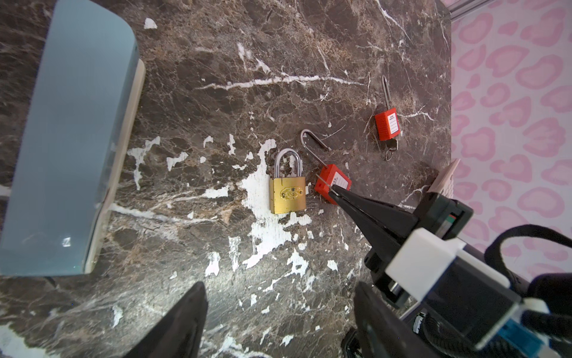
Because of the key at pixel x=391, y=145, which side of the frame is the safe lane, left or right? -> left
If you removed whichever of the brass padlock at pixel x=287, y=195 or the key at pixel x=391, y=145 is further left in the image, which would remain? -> the key
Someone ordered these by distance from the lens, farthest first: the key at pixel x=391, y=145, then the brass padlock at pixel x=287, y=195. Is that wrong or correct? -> correct
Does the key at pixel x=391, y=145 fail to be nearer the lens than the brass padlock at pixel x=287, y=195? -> yes
